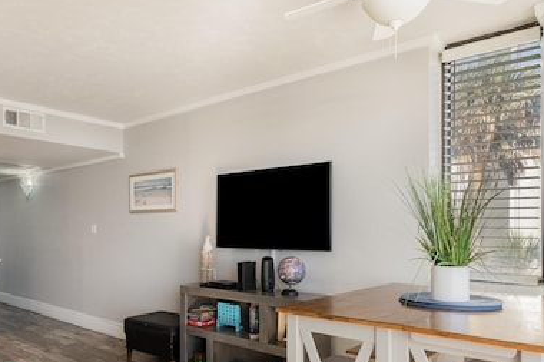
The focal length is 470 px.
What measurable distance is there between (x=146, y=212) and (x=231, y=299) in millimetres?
1665

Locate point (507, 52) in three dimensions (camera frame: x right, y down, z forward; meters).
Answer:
(1.33, -0.73, 2.92)

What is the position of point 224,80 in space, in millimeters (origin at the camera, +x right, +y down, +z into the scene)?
(-389, -773, 3698)

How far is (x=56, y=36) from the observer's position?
8.95 ft

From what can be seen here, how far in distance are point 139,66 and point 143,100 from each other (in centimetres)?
87

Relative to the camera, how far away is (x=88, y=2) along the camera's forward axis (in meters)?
2.36

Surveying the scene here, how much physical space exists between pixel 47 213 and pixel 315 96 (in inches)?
164

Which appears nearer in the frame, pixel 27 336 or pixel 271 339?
pixel 271 339

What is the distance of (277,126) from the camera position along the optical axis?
3.72 meters

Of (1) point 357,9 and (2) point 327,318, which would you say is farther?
(1) point 357,9

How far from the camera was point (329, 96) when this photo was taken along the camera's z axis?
11.3ft

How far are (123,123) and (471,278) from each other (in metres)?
3.62

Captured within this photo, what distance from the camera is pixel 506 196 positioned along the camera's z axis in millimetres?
2829

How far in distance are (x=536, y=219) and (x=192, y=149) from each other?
2.72 metres

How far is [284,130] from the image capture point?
367cm

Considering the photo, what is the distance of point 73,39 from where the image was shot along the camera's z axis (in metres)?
2.78

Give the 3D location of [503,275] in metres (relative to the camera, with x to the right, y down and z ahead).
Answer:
(1.29, 0.54, 2.77)

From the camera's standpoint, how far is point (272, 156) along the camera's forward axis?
12.2 feet

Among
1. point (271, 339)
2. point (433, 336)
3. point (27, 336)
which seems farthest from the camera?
point (27, 336)

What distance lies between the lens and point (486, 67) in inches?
118

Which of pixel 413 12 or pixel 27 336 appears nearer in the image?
pixel 413 12

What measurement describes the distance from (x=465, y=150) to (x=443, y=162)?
0.14m

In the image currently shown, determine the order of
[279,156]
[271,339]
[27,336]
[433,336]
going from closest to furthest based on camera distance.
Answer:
1. [433,336]
2. [271,339]
3. [279,156]
4. [27,336]
